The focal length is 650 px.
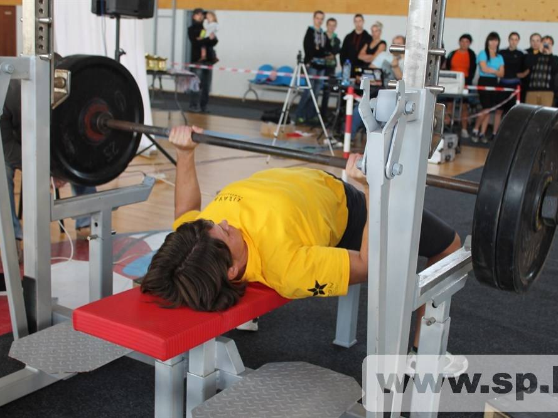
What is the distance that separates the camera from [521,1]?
415cm

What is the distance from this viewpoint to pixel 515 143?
4.63 feet

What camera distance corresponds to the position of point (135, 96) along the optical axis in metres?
2.71

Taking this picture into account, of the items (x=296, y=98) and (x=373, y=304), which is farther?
(x=296, y=98)

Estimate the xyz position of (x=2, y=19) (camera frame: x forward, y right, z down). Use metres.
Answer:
(13.48, -5.69, -3.91)

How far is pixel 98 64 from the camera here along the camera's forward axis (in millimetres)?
2487

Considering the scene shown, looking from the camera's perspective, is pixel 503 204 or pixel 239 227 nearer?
pixel 503 204

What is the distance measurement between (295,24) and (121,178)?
25.6ft

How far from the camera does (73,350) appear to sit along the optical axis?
2.17m

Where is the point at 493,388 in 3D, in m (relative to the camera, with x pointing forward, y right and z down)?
(2.33, 0.77, 0.65)

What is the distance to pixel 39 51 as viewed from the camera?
211cm

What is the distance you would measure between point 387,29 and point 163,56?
15.3ft

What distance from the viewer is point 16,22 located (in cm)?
1341

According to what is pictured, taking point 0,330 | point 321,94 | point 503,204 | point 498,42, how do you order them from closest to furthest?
point 503,204 → point 0,330 → point 498,42 → point 321,94

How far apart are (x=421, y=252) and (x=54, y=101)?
135 cm

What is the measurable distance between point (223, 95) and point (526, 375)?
1163cm

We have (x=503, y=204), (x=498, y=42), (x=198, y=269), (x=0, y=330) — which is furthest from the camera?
(x=498, y=42)

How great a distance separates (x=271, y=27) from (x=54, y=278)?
10.2 metres

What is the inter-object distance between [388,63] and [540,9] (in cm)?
372

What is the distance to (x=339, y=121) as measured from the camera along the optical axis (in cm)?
904

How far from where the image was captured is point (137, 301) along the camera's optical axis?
1.80 meters

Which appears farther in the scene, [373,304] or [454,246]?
[454,246]

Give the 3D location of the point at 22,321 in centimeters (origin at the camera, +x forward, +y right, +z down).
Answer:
(230, -90, 40)
